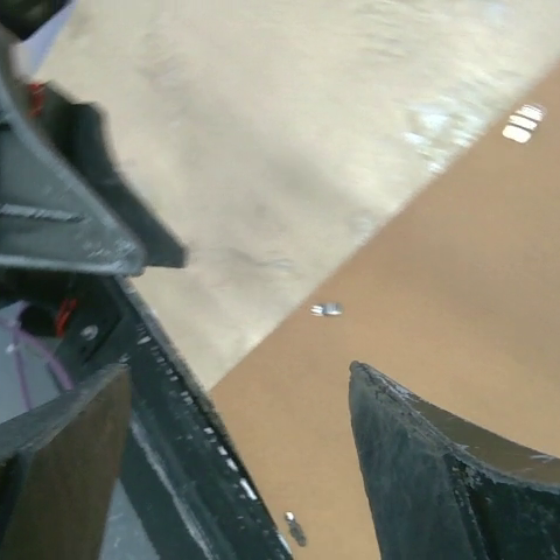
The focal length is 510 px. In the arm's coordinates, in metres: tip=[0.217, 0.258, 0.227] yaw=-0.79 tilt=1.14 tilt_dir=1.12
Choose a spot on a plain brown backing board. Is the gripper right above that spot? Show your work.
Plain brown backing board: at (531, 294)
Where the gripper would land: (440, 388)
Gap right in the picture ≈ 0.056 m
Gap up in the picture ≈ 0.053 m
Picture right, in the arm's axes = (cos(yaw), sin(yaw)) = (cos(-0.79), sin(-0.79)) = (0.704, -0.710)
Picture up, in the arm's axes = (-sin(yaw), cos(yaw)) = (0.710, 0.704)
Move = gap right × picture right + gap up × picture up = 0.056 × (0.704, -0.710) + 0.053 × (0.710, 0.704) = (0.077, -0.002) m
Goal = tip + move = (0.217, 0.258) + (0.077, -0.002) = (0.294, 0.256) m
Length of the move = √(0.077² + (-0.002)²) = 0.077 m
Lined up (within 0.02 m)? 0.077 ≥ 0.02, so no
